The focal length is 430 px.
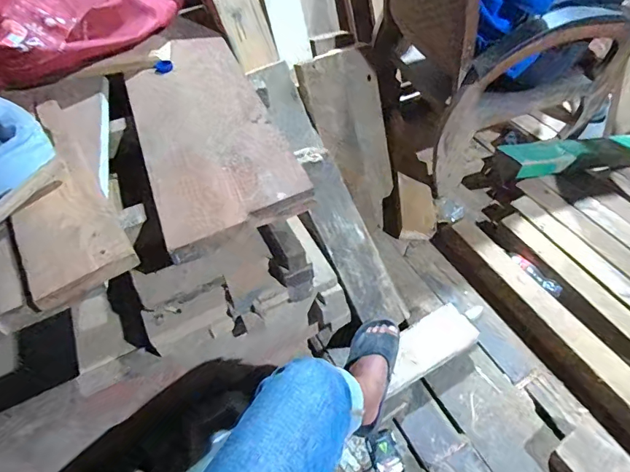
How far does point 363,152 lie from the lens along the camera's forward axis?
132.0cm

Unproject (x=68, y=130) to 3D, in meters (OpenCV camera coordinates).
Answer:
(-0.421, -0.184, 0.775)

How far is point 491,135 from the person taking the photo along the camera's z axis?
155.0 cm

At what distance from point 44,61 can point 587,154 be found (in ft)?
4.563

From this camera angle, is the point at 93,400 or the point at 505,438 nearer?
the point at 93,400

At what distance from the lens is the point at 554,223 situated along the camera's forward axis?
121.6 cm

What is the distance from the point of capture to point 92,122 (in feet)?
2.604

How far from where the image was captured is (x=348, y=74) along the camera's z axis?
44.83 inches

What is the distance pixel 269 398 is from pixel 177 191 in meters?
0.315

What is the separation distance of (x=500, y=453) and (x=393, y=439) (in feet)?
0.816

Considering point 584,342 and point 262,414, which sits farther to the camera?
point 584,342

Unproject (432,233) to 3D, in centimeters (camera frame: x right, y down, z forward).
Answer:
(37.2, -1.0, 134.2)

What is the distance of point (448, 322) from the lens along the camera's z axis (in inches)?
42.67

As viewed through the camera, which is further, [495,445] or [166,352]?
[495,445]

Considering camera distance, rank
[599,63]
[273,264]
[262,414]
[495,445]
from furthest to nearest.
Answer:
[599,63] → [495,445] → [273,264] → [262,414]

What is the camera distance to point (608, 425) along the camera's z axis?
98.9cm

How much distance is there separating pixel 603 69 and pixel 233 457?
4.372 feet

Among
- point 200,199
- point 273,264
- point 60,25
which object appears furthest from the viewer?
point 60,25

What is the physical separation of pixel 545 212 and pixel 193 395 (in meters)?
1.078

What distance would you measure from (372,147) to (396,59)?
1.103 ft

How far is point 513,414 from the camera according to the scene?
105.3 centimetres

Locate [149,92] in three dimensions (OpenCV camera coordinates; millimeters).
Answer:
(-306, -272, 832)

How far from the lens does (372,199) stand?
138.5 cm
